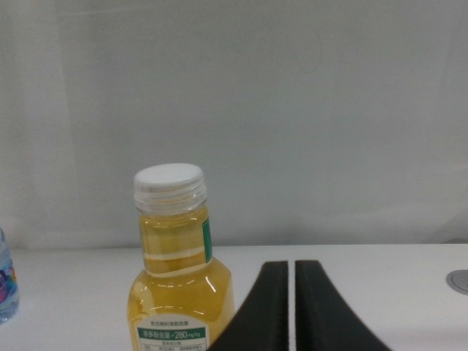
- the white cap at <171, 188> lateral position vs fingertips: left by 0.063 m
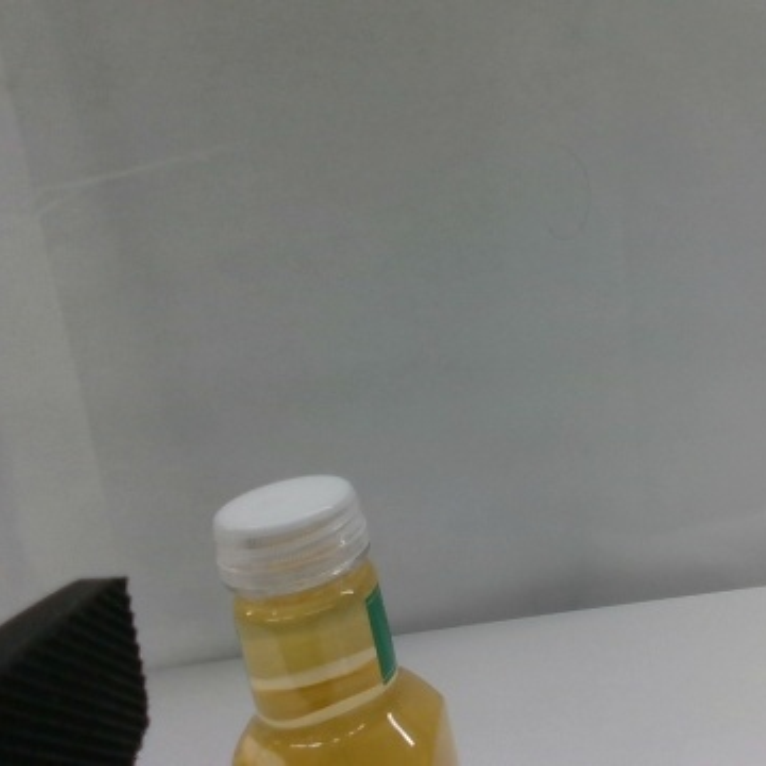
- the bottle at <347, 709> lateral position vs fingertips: left by 0.046 m
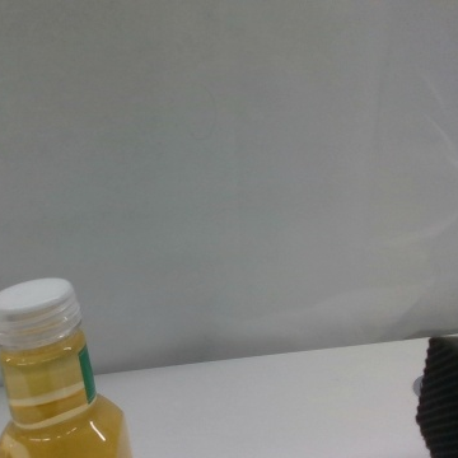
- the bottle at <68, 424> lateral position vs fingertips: left by 0.047 m
